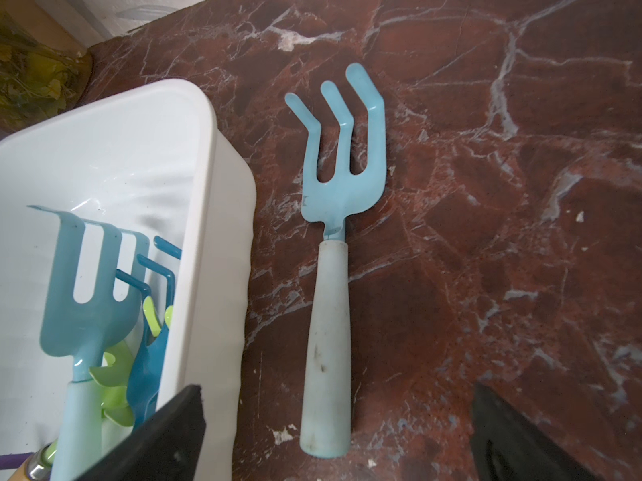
How deep is the pale blue hand rake at (x=84, y=327) relative to the fingertips, in the gripper's pointing direction? Tell me briefly.

6.8 centimeters or so.

Work out how far the gripper fingertips are from the white storage box at (x=215, y=233). Tell me briefly.

9.5 centimeters away.

Lateral offset, tool tip to the pale blue hand rake at (x=84, y=327)? Tell me briefly.

16.1 centimeters left or so.

